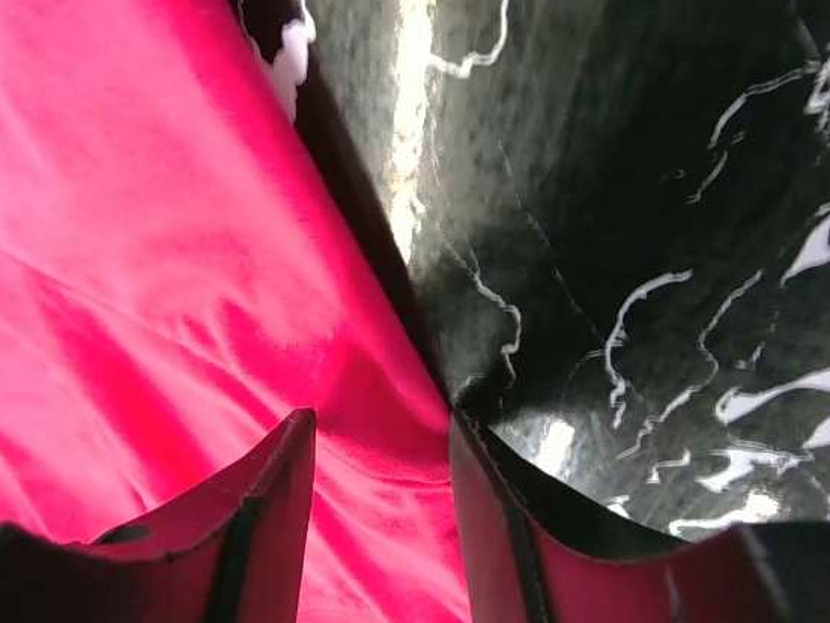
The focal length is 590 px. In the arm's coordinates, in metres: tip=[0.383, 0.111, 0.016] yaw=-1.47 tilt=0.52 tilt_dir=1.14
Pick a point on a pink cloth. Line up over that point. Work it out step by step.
Pink cloth: at (136, 279)
Going straight down, the gripper lands at: (384, 416)
Error right in the picture ≈ -0.078 m
Error up in the picture ≈ 0.022 m
Picture right, in the arm's axes = (cos(yaw), sin(yaw)) = (cos(-1.47), sin(-1.47)) = (0.101, -0.995)
Picture up, in the arm's axes = (-sin(yaw), cos(yaw)) = (0.995, 0.101)
Move = error right × picture right + error up × picture up = -0.078 × (0.101, -0.995) + 0.022 × (0.995, 0.101) = (0.014, 0.080) m
Goal = tip + move = (0.383, 0.111) + (0.014, 0.080) = (0.397, 0.191) m
Distance to move = √(0.014² + 0.080²) = 0.081 m
Lined up before the move (within 0.02 m)? 0.081 ≥ 0.02, so no
